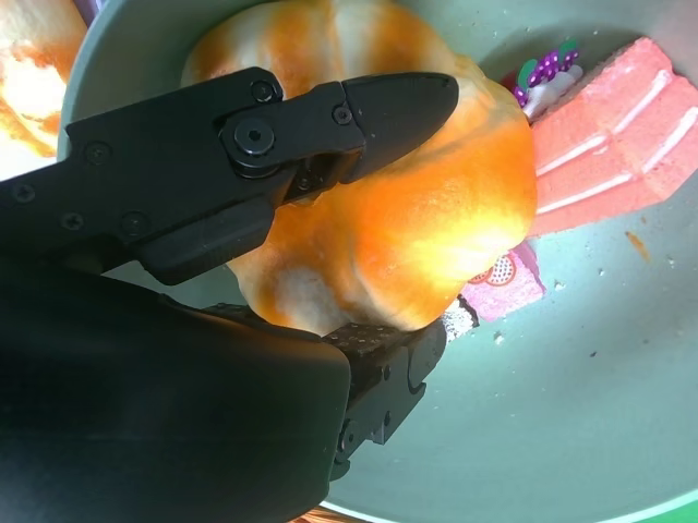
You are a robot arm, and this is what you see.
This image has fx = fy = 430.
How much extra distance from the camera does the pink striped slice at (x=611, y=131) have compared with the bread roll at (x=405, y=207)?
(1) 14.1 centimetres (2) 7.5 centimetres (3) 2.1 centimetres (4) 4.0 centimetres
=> 3
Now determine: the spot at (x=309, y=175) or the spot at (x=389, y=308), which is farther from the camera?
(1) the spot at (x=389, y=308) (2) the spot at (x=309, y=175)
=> 1
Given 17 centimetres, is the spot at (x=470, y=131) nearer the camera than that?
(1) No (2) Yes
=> 2
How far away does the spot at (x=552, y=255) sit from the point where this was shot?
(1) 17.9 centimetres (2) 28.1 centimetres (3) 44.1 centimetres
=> 1
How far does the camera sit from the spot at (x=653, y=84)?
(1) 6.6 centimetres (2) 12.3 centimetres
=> 2
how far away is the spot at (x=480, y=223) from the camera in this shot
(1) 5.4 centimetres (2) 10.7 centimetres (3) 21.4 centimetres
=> 2
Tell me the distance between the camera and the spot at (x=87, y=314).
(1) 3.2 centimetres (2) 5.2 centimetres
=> 2
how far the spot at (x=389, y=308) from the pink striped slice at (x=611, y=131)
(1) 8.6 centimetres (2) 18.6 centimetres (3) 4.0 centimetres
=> 1
